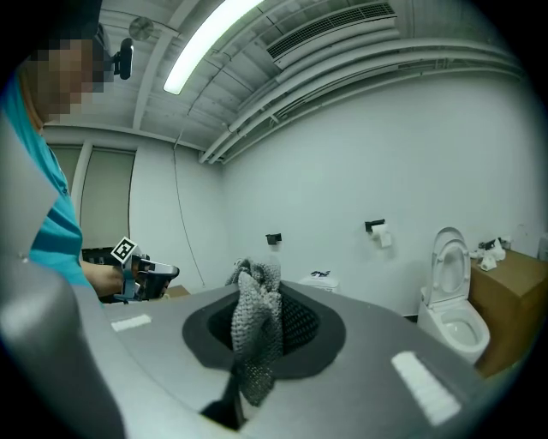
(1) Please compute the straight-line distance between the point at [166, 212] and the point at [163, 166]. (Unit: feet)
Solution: 2.3 ft
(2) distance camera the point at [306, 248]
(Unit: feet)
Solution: 4.7 ft
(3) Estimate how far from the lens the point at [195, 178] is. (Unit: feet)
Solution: 6.5 ft
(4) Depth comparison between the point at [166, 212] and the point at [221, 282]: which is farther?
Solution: The point at [221, 282]
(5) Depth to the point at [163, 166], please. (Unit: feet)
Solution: 5.1 ft
